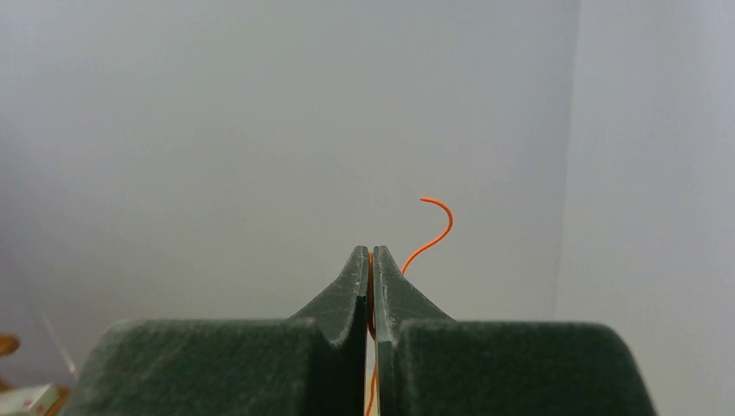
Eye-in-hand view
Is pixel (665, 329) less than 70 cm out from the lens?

Yes

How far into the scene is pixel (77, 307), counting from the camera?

89.3 cm

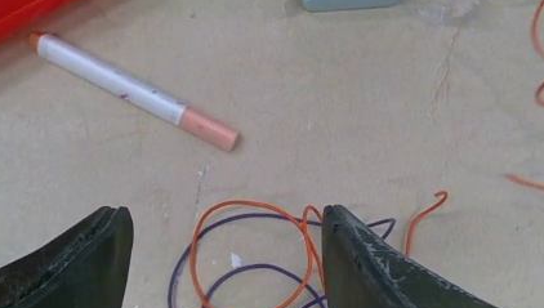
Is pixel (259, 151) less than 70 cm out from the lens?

Yes

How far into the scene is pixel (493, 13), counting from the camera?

33.5 cm

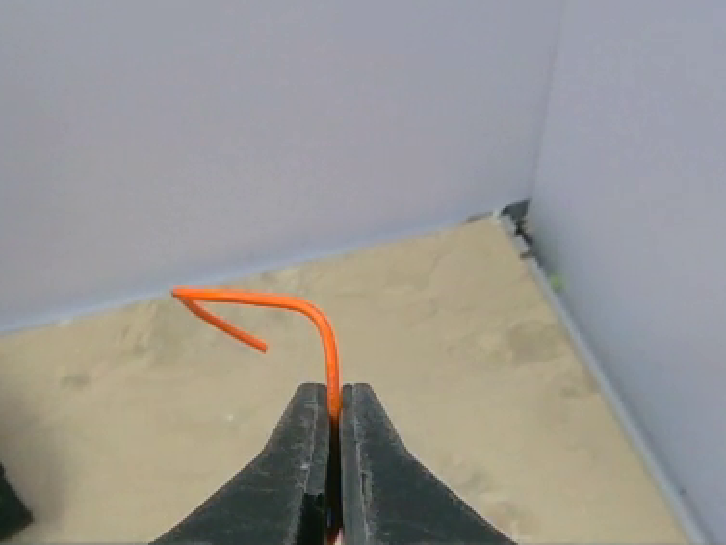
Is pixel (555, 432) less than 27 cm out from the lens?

No

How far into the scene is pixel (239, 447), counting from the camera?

63.6 cm

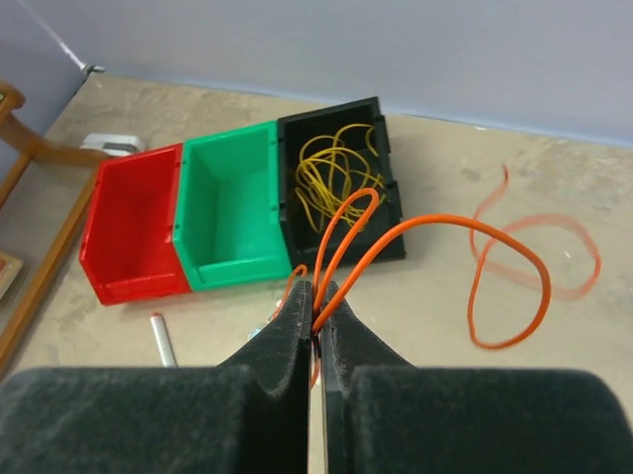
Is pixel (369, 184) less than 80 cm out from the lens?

Yes

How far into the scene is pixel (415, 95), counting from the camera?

54.9 cm

